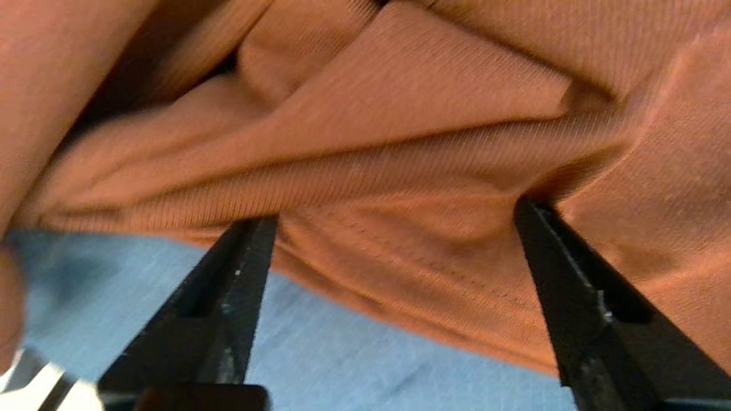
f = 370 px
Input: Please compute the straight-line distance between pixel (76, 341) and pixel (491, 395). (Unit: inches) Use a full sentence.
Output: The direct distance between pixel (76, 341) and pixel (491, 395) works out to 8.0 inches.
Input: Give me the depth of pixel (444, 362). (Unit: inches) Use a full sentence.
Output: The distance between the lens and pixel (444, 362) is 6.7 inches.
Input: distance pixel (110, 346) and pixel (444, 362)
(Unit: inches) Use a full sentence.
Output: The distance of pixel (110, 346) from pixel (444, 362) is about 6.3 inches.
